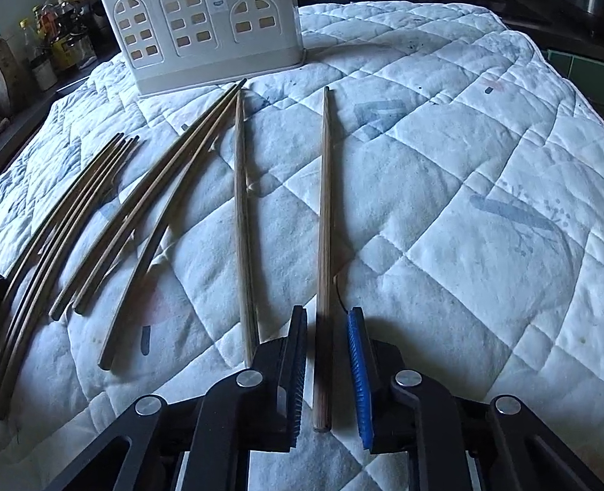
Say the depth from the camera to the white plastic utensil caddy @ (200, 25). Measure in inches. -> 9.6 inches
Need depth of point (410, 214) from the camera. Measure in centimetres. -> 15.7 centimetres
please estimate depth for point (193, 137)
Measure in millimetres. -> 225 millimetres
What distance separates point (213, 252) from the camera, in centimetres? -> 16.1 centimetres
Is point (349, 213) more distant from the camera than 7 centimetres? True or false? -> true
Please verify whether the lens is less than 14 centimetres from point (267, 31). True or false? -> false
